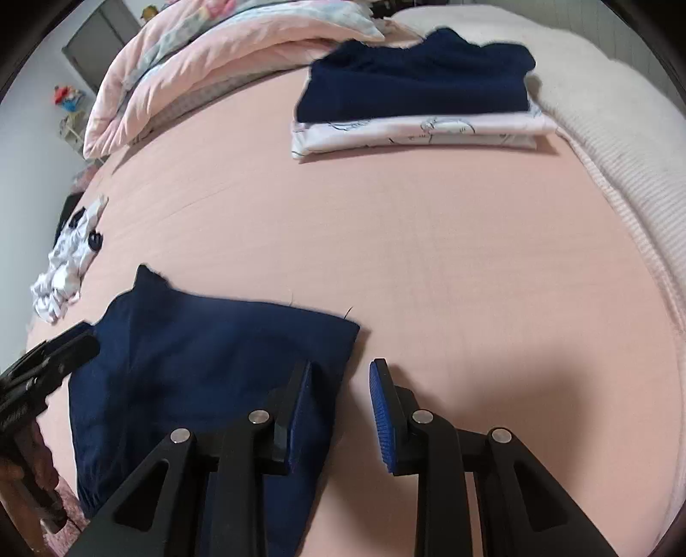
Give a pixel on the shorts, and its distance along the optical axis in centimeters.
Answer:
[206, 368], 14.7 centimeters

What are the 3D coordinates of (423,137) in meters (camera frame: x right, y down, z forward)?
(0.067, -0.130, 0.184)

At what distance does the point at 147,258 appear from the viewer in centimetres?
24.3

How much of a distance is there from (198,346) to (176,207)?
21.2 centimetres

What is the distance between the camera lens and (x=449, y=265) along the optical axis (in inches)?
5.70

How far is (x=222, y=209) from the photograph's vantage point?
0.229 metres

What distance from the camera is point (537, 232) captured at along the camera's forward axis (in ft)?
0.445

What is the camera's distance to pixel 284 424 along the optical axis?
0.230ft

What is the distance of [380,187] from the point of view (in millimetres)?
184

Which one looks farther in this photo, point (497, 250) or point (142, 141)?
point (142, 141)

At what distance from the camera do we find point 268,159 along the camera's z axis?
0.800 ft

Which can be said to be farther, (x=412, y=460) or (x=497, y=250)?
(x=497, y=250)

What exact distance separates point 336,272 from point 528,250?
0.125 meters

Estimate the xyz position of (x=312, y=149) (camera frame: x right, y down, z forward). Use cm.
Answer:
(-2.8, -12.9, 21.0)

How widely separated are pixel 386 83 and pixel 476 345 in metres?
0.212

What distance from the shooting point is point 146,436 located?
0.132 meters

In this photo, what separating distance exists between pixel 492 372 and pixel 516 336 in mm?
23
